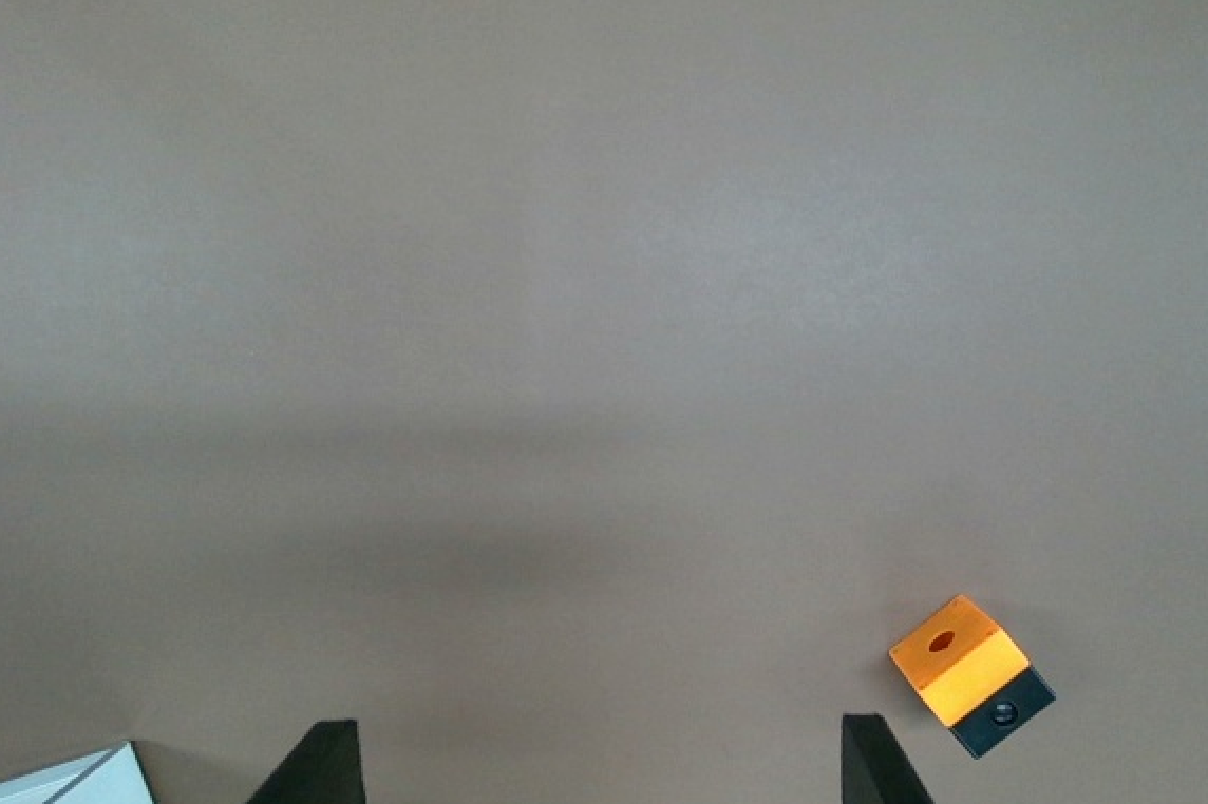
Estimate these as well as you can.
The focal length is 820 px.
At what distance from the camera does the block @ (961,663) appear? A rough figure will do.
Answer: Approx. 0.54 meters
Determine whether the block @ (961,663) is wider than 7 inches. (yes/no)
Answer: No
